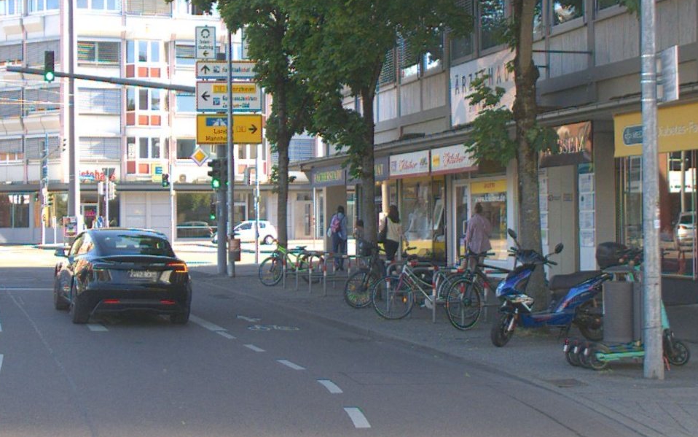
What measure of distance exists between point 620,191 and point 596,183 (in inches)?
18.6

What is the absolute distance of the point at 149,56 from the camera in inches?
3012

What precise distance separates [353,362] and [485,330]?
3494 mm

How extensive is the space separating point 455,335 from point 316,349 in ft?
7.28

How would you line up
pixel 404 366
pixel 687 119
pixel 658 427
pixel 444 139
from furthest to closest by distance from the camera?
pixel 444 139
pixel 687 119
pixel 404 366
pixel 658 427

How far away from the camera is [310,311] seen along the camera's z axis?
2041 centimetres

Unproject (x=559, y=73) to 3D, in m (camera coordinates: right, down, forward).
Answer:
(4.33, -2.85, 24.52)

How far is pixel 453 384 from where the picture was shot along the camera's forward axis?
11515 millimetres

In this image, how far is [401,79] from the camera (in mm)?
33425

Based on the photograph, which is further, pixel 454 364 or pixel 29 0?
pixel 29 0

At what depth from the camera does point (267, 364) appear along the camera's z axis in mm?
13277

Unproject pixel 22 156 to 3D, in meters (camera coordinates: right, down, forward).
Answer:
(-21.39, -3.84, 75.78)

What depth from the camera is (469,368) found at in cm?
1310

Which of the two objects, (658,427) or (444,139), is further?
(444,139)

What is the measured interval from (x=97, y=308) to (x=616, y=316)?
7.88 meters

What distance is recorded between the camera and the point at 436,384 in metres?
11.5

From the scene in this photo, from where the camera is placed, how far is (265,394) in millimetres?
10762

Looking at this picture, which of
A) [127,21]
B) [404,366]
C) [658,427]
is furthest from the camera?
[127,21]

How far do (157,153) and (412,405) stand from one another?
68.8m

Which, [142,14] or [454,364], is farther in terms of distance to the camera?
[142,14]

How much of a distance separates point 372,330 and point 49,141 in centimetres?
6100

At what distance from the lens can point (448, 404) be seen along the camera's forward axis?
10.2 m

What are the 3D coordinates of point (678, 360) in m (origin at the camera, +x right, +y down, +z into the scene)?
(3.55, 1.45, 13.07)
